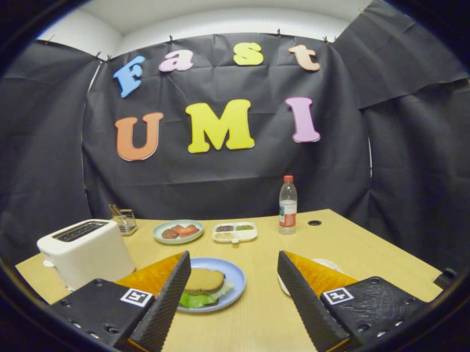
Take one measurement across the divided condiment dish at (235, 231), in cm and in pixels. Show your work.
Actual size ≈ 16.2 cm
Opposite edges: (212, 234), (257, 230)
Size in pixels = √((257 − 212)² + (234 − 230)²) = 45 px
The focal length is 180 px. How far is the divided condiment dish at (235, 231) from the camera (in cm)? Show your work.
Depth = focal length × actual size ÷ size in pixels = 180 × 16.2 ÷ 45 = 64.8 cm
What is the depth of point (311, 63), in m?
0.81
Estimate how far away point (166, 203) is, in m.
0.91
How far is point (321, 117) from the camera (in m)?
0.86
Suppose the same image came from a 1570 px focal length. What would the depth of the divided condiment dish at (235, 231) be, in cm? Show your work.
Depth = focal length × actual size ÷ size in pixels = 1570 × 16.2 ÷ 45 = 565.2 cm
